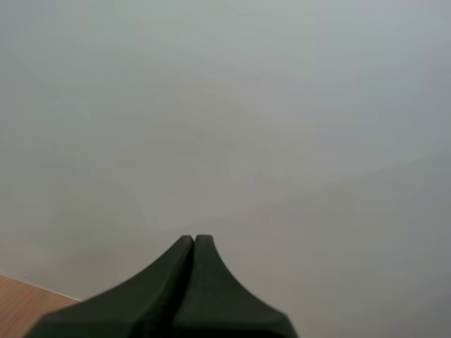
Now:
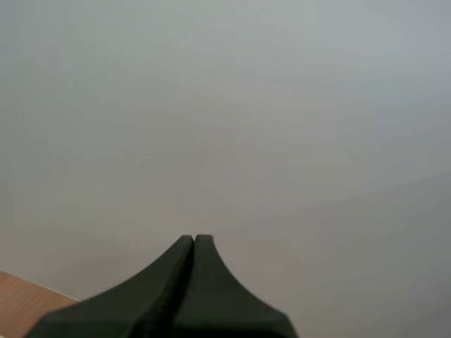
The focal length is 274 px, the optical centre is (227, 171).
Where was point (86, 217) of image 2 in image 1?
[63, 211]
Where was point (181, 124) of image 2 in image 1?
[156, 101]
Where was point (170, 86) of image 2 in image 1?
[139, 56]
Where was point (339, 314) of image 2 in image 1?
[343, 303]
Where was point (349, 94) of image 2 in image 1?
[352, 55]
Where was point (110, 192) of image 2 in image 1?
[85, 182]
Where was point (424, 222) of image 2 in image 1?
[440, 203]
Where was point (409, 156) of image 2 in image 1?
[425, 127]
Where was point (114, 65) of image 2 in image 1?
[71, 33]
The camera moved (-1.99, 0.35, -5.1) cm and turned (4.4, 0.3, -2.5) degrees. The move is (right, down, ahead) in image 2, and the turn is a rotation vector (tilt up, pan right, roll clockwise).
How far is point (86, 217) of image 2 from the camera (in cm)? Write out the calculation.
Match in image 1: (63, 211)
Lens distortion: small
With the camera's turn undone = (63, 211) rotated by (-4.4, -0.3, 2.5) degrees = (57, 226)
Shift in x = 57 - 86 = -29 px
Pixels from centre = 57 - 227 = -170 px
Depth = (focal length * move right - pixels from centre * move ahead) / shift = (274 * (-1.99) - (-170) * (-5.1)) / (-29) = (-545.26 - 867) / (-29) = -1412.26 / (-29) = 48.7 cm
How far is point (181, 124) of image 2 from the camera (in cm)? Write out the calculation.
Match in image 1: (156, 101)
Lens distortion: small
With the camera's turn undone = (156, 101) rotated by (-4.4, -0.3, 2.5) degrees = (158, 120)
Shift in x = 158 - 181 = -23 px
Pixels from centre = 158 - 227 = -69 px
Depth = (focal length * move right - pixels from centre * move ahead) / shift = (274 * (-1.99) - (-69) * (-5.1)) / (-23) = (-545.26 - 351.9) / (-23) = -897.16 / (-23) = 39.0 cm
